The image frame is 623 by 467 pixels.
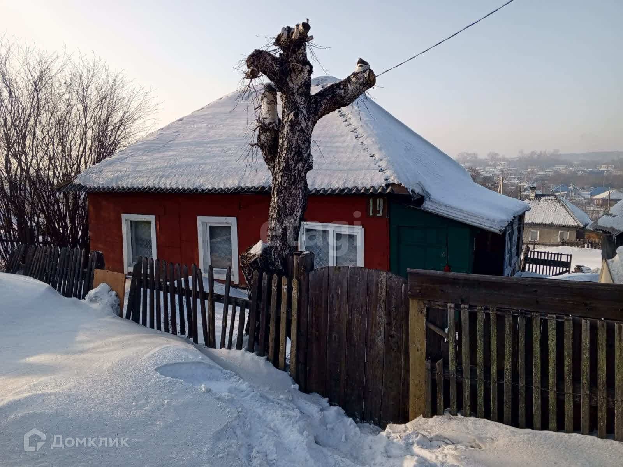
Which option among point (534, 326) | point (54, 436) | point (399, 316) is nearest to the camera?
point (54, 436)

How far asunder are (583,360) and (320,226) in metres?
6.24

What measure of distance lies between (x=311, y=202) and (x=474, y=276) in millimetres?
5794

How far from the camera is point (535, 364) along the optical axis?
330 cm

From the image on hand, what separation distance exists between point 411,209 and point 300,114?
13.0ft

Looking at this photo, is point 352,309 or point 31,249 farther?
point 31,249

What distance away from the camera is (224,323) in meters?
5.06

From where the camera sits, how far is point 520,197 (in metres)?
56.5

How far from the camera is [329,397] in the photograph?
4.33 m

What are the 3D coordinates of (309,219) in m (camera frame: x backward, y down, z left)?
(-9.10, -0.31, 0.04)

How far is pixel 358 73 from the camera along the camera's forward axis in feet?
16.7

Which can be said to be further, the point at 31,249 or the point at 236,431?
the point at 31,249

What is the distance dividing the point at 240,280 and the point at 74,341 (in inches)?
220

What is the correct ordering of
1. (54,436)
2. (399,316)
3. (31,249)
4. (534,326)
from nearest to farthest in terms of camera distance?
(54,436), (534,326), (399,316), (31,249)

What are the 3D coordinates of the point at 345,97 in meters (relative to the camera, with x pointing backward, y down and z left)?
(-5.19, -1.73, -0.44)

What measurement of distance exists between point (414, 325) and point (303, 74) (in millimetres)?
3218

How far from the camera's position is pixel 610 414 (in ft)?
10.3

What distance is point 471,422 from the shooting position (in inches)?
135

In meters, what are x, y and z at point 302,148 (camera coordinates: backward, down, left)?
(-5.01, -1.04, 0.11)

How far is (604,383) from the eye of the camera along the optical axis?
3098mm

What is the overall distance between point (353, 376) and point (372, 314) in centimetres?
70

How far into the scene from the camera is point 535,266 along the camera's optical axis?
22.4 metres

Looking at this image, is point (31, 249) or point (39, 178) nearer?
point (31, 249)
